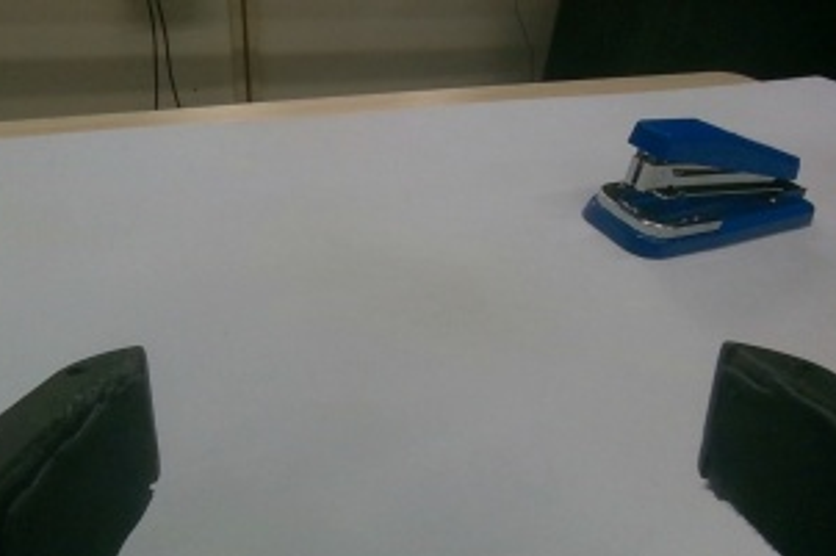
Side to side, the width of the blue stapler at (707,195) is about 7 cm.
